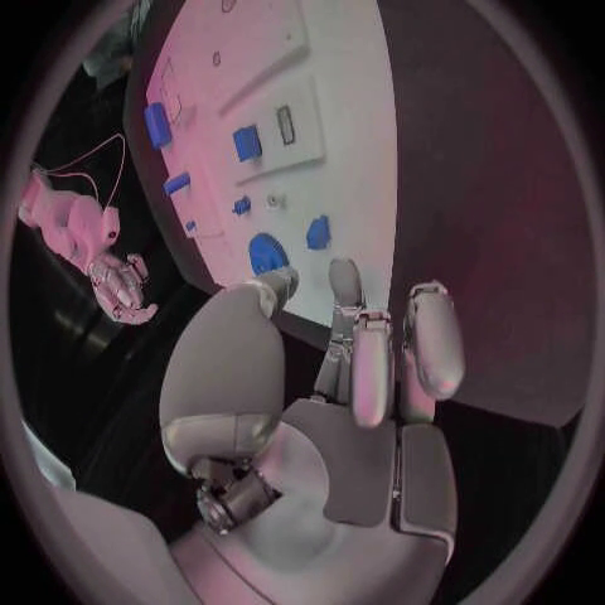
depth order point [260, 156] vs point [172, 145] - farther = point [172, 145]
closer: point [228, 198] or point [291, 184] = point [291, 184]
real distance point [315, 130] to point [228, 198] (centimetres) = 14.7
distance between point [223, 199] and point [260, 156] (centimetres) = 10.0
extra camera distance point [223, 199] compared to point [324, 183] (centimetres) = 7.8
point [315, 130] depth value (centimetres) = 9.9
